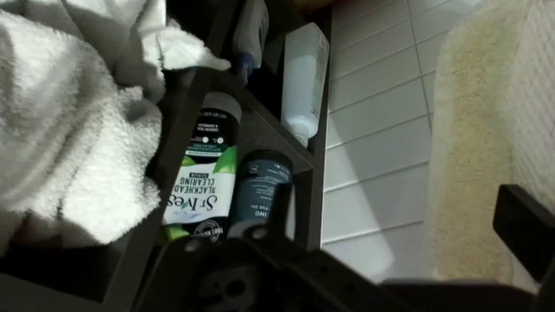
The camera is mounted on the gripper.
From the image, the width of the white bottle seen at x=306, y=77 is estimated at 60 mm.
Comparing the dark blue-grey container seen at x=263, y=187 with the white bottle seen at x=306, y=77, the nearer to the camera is the dark blue-grey container.
